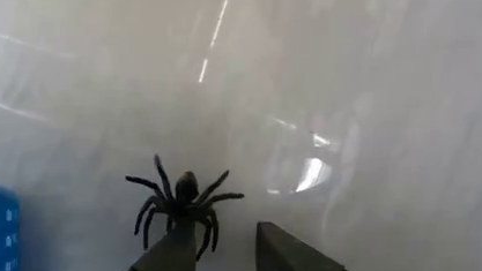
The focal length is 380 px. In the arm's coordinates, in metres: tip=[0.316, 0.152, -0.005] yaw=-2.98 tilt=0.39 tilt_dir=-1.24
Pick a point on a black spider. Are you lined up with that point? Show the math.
Black spider: pixel (180, 197)
Going straight down, the gripper lands at: (227, 238)
Offset right in the image ≈ -0.013 m
Offset up in the image ≈ 0.012 m
Image right, in the arm's axes = (cos(yaw), sin(yaw)) = (cos(-2.98), sin(-2.98)) = (-0.987, -0.161)
Image up, in the arm's axes = (-sin(yaw), cos(yaw)) = (0.161, -0.987)
Move = offset right × image right + offset up × image up = -0.013 × (-0.987, -0.161) + 0.012 × (0.161, -0.987) = (0.015, -0.010) m
New position = tip + move = (0.316, 0.152) + (0.015, -0.010) = (0.331, 0.142) m
Length of the move = √(0.015² + (-0.010)²) = 0.018 m
Lined up (within 0.02 m)? 0.018 < 0.02, so yes
